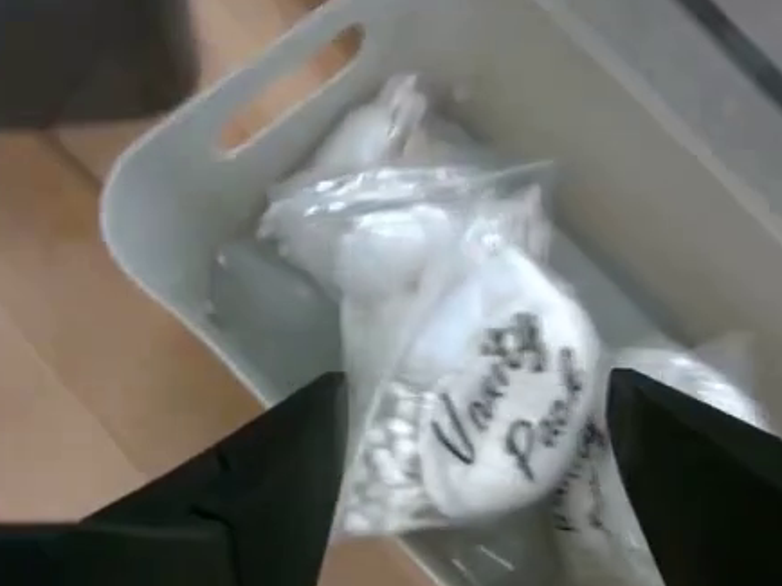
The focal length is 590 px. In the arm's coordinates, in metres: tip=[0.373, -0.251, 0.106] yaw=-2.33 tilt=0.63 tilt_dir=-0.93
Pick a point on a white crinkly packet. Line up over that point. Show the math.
White crinkly packet: pixel (474, 406)
Where the gripper would land: (452, 418)
Error right in the picture: about 0.006 m
Error up in the picture: about 0.003 m
Picture right, in the arm's axes = (cos(yaw), sin(yaw)) = (cos(-2.33), sin(-2.33)) = (-0.688, -0.725)
Picture up, in the arm's axes = (-sin(yaw), cos(yaw)) = (0.725, -0.688)
Move = error right * picture right + error up * picture up = 0.006 * (-0.688, -0.725) + 0.003 * (0.725, -0.688) = (-0.002, -0.006) m
New position = tip + move = (0.373, -0.251) + (-0.002, -0.006) = (0.371, -0.257) m
Length of the move = sqrt((-0.002)^2 + (-0.006)^2) = 0.006 m
Already lined up (within 0.02 m)? 0.006 < 0.02, so yes
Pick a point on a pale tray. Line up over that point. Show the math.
Pale tray: pixel (206, 183)
Where the gripper would land: (452, 418)
Error right in the picture: about -0.070 m
Error up in the picture: about 0.066 m
Picture right, in the arm's axes = (cos(yaw), sin(yaw)) = (cos(-2.33), sin(-2.33)) = (-0.688, -0.725)
Picture up, in the arm's axes = (-sin(yaw), cos(yaw)) = (0.725, -0.688)
Move = error right * picture right + error up * picture up = -0.070 * (-0.688, -0.725) + 0.066 * (0.725, -0.688) = (0.096, 0.005) m
New position = tip + move = (0.373, -0.251) + (0.096, 0.005) = (0.469, -0.246) m
Length of the move = sqrt(0.096^2 + 0.005^2) = 0.096 m
Already lined up (within 0.02 m)? 0.096 >= 0.02, so no
